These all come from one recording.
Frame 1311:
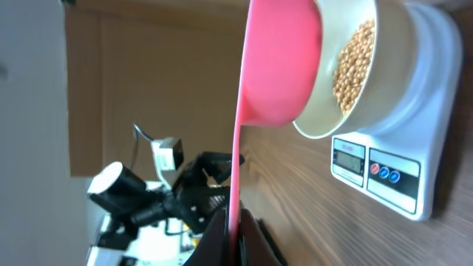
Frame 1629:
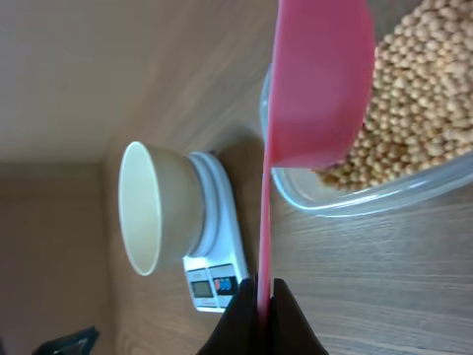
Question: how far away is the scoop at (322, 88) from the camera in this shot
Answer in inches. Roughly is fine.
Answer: It's roughly 4 in from the lens.

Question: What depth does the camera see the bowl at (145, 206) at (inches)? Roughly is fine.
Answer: The camera is 19 in from the bowl at (145, 206).

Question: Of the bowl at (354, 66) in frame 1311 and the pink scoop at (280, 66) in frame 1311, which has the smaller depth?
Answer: The pink scoop, I think.

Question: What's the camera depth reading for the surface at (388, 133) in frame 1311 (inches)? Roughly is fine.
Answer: Its depth is about 10 in.

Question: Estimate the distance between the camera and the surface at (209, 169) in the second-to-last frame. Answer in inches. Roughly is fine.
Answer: Its depth is about 17 in.

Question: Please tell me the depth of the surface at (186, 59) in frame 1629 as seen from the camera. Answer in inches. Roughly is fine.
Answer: About 21 in.

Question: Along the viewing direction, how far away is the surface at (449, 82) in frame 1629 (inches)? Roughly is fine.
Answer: 6 in from the camera.

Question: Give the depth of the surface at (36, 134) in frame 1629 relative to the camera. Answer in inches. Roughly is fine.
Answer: About 35 in.

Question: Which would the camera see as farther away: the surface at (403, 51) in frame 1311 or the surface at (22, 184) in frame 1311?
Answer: Looks like the surface at (22, 184) in frame 1311.

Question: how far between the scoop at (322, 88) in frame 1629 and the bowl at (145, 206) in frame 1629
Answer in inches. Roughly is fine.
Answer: It's about 17 in.

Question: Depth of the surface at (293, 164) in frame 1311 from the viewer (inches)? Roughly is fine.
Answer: 21 in.

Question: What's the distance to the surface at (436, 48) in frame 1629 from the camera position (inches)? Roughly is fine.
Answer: Estimated at 6 in.

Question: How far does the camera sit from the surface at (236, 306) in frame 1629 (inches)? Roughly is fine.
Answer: Somewhere near 3 in.

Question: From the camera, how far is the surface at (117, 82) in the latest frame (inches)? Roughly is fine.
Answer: Approximately 29 in.

